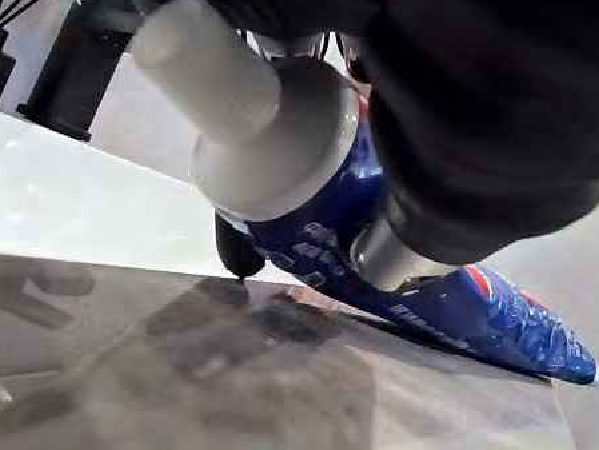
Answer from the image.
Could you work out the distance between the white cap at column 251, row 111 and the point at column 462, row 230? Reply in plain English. Measured in 3D, the distance from the white cap at column 251, row 111 to the point at column 462, row 230 is 4.9 centimeters.
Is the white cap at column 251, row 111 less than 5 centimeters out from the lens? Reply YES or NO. NO
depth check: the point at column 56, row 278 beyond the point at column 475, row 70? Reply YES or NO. YES
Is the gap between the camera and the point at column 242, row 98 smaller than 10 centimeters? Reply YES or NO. YES
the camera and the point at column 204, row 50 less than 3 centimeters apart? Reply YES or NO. NO
